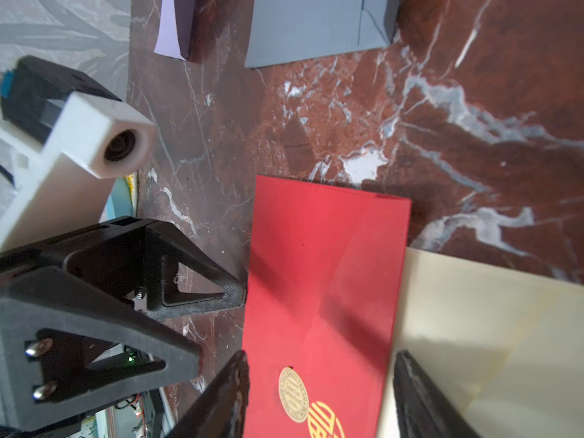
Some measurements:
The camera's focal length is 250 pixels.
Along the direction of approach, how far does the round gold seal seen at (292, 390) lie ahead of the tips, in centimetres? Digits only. 2.3
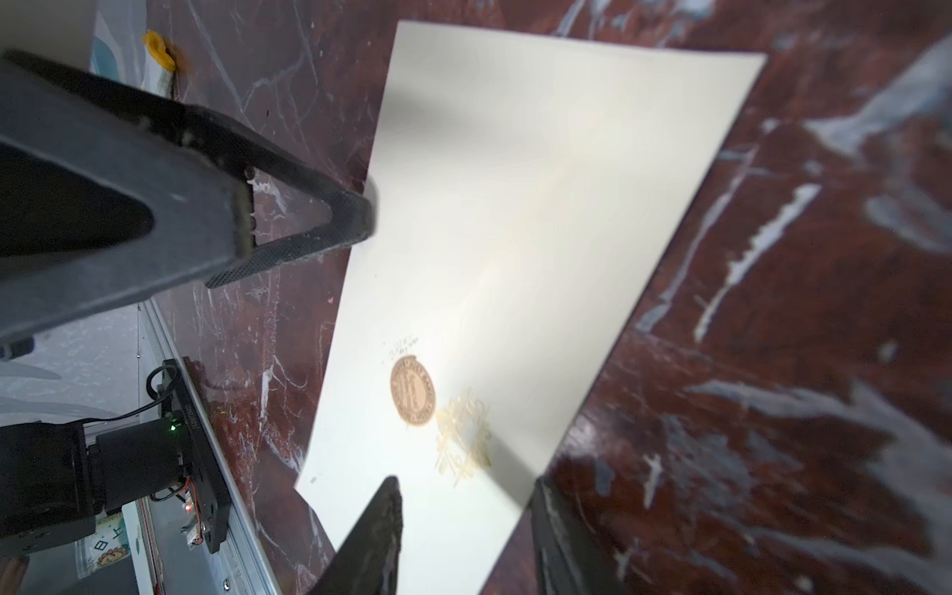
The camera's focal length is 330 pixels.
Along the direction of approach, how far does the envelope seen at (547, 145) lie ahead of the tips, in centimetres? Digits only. 3.4
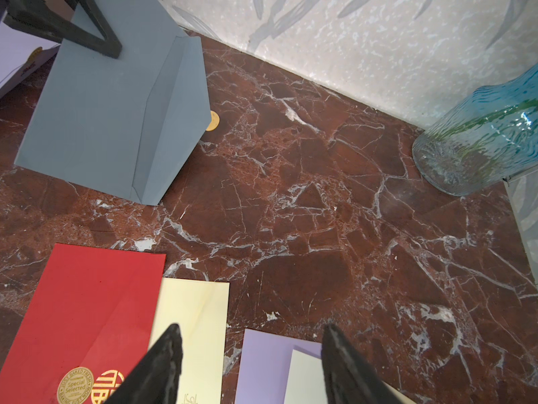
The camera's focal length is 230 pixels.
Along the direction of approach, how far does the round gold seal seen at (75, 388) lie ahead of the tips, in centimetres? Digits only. 4.2
